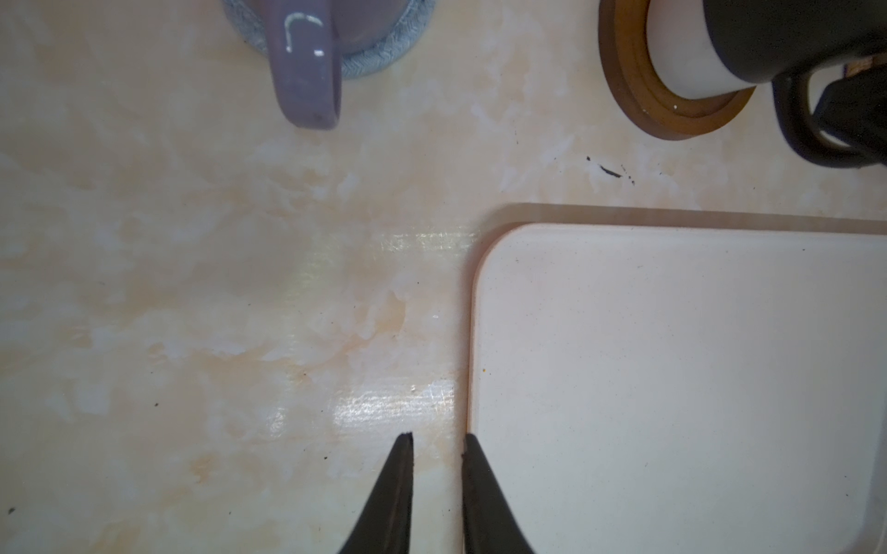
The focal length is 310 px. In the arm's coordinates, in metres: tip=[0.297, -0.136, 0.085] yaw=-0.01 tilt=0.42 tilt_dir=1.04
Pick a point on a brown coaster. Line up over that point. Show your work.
Brown coaster: at (676, 118)
Spot straight below the gripper: (403, 356)
Error right in the picture ≈ 0.157 m
Error up in the picture ≈ 0.123 m
Picture right, in the arm's axes = (cos(yaw), sin(yaw)) = (cos(-0.01), sin(-0.01)) = (1.000, -0.010)
Picture up, in the arm's axes = (-sin(yaw), cos(yaw)) = (0.010, 1.000)
Move = error right * picture right + error up * picture up = 0.157 * (1.000, -0.010) + 0.123 * (0.010, 1.000) = (0.158, 0.121) m
Target = tip + move = (0.297, -0.136) + (0.158, 0.121) = (0.455, -0.015) m
Length of the move = sqrt(0.158^2 + 0.121^2) = 0.199 m
Already lined up (within 0.02 m)? 0.199 >= 0.02, so no
